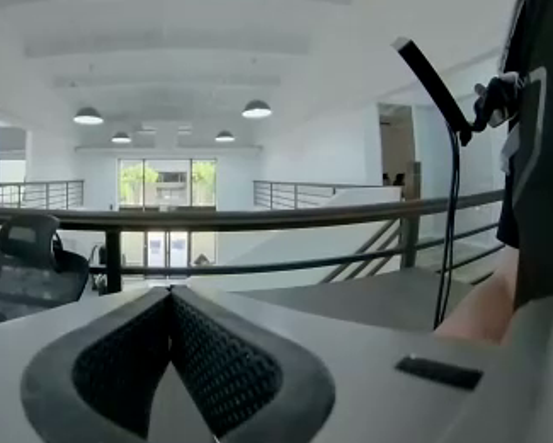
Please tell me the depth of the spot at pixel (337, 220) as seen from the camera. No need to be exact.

About 1.34 meters from the camera.

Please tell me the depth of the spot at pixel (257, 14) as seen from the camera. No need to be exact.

About 3.44 meters from the camera.

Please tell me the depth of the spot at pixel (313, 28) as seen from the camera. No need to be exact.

About 4.06 meters from the camera.

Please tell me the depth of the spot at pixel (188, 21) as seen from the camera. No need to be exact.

About 3.30 meters from the camera.

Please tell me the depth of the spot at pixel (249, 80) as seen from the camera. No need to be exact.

About 5.65 meters from the camera.

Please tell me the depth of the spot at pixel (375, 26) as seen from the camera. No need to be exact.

About 3.28 meters from the camera.

